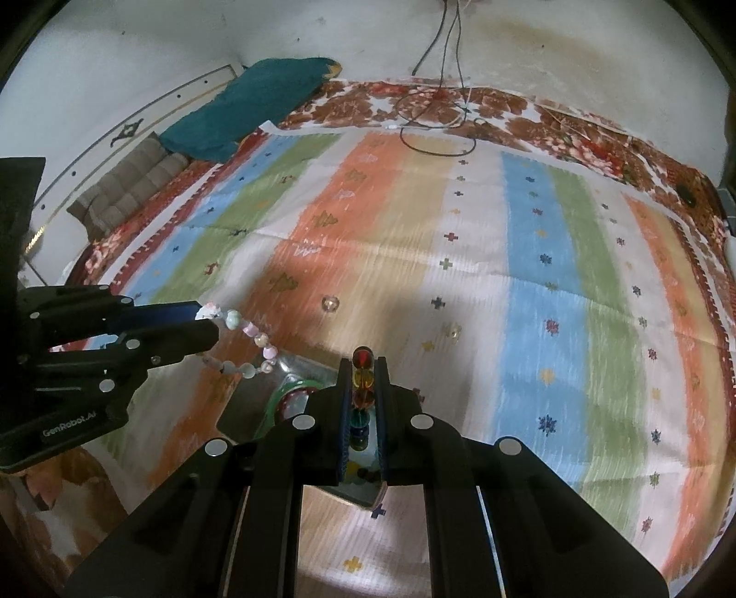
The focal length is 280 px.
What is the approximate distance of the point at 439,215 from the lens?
0.404 m

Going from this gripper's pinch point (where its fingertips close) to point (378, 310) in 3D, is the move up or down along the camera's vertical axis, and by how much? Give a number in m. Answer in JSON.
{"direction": "up", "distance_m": 0.026}

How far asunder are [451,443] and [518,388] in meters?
0.223

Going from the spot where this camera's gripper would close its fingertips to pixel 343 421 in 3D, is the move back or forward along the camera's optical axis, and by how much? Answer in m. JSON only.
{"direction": "back", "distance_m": 0.047}

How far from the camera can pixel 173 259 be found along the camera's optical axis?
0.411 meters

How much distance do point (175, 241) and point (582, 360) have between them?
66.7 cm

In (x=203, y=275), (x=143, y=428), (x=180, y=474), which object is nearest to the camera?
(x=180, y=474)

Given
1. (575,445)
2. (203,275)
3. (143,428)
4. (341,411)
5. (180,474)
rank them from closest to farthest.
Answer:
(180,474) → (341,411) → (575,445) → (143,428) → (203,275)

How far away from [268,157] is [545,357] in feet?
2.240

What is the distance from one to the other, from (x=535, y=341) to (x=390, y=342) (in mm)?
163

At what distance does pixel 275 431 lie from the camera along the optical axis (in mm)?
73

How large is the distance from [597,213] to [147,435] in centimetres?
80.0

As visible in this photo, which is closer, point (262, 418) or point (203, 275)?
point (262, 418)

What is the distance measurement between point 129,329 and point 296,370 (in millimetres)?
166

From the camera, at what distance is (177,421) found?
9.60 inches

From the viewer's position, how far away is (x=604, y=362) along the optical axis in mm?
243

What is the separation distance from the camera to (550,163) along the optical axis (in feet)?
1.640

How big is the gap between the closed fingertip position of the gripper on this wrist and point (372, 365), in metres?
0.012

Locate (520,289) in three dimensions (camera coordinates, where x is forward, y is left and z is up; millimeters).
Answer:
(311, -187, 14)

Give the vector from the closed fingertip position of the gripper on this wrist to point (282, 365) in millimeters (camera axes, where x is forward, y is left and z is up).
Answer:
(125, 81, -23)

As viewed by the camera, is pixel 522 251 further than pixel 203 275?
No

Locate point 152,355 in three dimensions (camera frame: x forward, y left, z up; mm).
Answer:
(96, 93, -24)

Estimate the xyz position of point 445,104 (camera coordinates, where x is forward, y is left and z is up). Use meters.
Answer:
(0.659, -0.229, 0.574)

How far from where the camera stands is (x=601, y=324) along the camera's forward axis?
270 millimetres

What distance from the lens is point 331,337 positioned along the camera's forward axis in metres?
0.303

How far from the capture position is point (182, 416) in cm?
24.8

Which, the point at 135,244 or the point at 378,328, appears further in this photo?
the point at 135,244
